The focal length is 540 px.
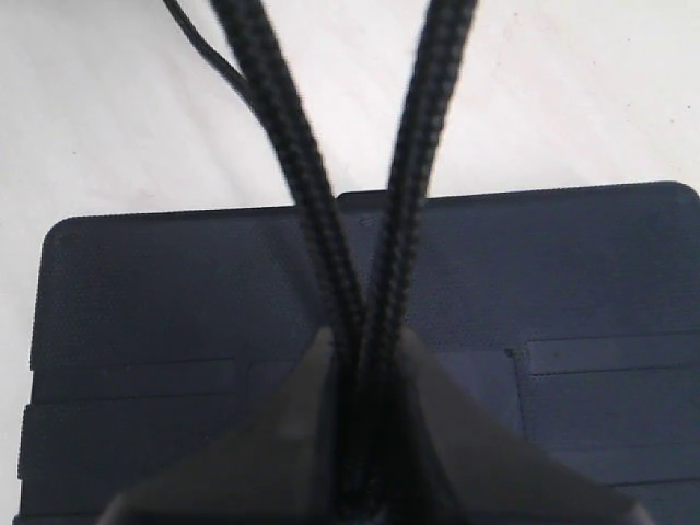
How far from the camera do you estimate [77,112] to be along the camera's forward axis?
0.293m

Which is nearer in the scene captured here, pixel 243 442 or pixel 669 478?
pixel 243 442

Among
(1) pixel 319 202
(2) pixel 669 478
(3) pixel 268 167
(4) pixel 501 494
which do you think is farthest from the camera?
(3) pixel 268 167

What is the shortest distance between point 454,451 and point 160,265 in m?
0.130

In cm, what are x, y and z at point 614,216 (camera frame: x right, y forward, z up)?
(8.5, 17.5, 0.8)

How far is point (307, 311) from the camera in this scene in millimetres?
169

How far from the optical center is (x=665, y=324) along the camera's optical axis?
0.165m

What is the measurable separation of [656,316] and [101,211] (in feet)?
0.816

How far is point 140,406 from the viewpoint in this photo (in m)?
0.160

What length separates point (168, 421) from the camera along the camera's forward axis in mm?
159

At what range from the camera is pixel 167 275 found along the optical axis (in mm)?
172

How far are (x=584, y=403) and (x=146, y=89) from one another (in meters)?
0.262

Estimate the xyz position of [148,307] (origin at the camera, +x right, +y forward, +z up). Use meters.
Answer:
(-0.063, 0.169, -0.021)

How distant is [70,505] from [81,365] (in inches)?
1.51

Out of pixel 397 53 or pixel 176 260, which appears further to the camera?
pixel 397 53

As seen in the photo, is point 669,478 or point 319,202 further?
point 669,478

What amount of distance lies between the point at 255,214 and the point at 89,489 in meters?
0.093

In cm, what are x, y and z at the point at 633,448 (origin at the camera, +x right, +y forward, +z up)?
(8.1, 15.4, -5.9)

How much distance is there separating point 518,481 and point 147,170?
26.4 centimetres

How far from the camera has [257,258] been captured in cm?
17.4

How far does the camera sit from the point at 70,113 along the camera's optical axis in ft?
0.960

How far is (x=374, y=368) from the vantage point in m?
0.095

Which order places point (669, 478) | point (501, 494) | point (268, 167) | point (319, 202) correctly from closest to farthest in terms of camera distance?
point (501, 494) → point (319, 202) → point (669, 478) → point (268, 167)
